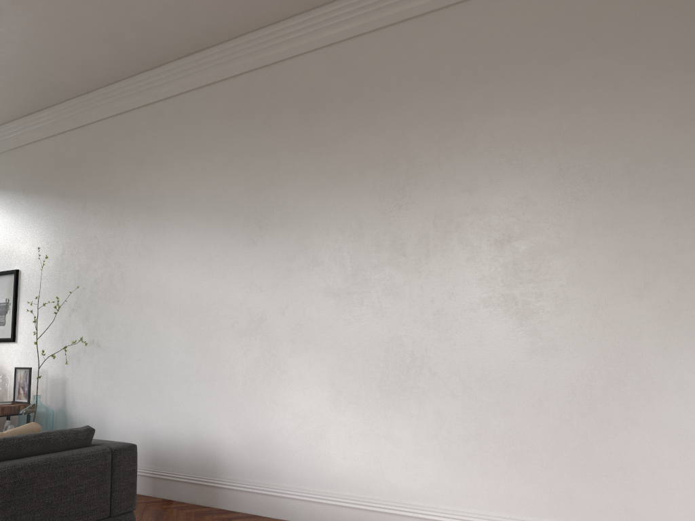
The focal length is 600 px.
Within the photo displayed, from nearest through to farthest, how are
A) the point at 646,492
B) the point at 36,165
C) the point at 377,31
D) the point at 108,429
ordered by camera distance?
the point at 646,492 → the point at 377,31 → the point at 108,429 → the point at 36,165

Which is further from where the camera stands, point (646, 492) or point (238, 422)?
point (238, 422)

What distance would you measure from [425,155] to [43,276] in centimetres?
458

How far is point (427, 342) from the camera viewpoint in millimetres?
4075

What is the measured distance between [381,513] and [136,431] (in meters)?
2.60

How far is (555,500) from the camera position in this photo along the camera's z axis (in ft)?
11.6

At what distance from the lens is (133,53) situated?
5535mm

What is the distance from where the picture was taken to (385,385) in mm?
4212

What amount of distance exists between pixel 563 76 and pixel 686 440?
2237 mm

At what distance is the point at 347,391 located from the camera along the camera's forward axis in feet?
14.3

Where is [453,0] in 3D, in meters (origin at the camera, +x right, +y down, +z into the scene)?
(0.73, -1.90, 4.19)

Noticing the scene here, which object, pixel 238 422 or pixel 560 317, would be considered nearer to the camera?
pixel 560 317

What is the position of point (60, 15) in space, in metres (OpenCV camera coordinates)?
(-2.33, -2.10, 4.89)

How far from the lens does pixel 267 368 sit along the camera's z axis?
15.7 ft

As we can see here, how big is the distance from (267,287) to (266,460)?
1.36m

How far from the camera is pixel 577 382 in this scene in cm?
354

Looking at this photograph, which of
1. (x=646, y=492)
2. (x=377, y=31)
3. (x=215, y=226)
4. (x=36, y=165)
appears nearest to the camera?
(x=646, y=492)

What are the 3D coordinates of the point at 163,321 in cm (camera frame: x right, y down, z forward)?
(-168, 44, 547)

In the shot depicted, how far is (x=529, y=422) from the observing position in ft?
12.0

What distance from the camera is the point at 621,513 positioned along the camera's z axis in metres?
3.36

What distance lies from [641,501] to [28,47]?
5945 millimetres

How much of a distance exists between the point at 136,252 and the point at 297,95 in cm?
222

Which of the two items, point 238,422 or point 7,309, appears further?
point 7,309
